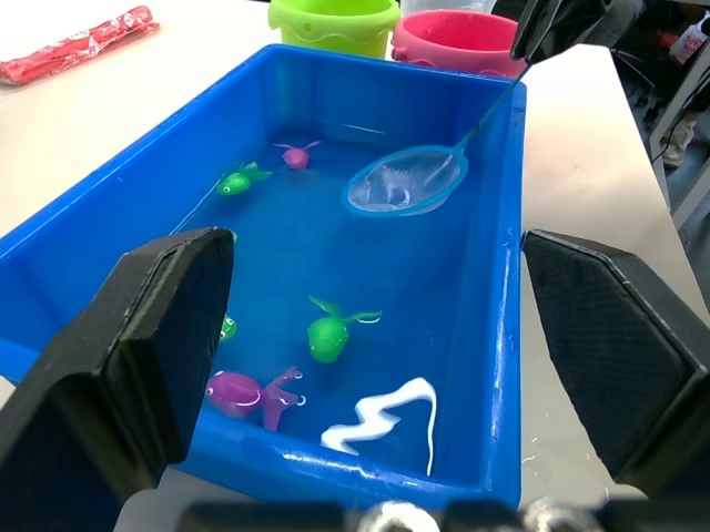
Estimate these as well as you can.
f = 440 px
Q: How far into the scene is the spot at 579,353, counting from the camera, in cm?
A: 7.6 centimeters.
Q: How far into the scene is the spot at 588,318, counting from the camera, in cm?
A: 7.3 centimeters.
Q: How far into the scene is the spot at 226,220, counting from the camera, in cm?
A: 27.8 centimeters.
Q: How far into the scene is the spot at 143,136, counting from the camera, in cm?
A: 22.9 centimeters.
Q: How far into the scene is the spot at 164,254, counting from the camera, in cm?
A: 7.1 centimeters.
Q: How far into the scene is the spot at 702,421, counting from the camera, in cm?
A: 5.5 centimeters.
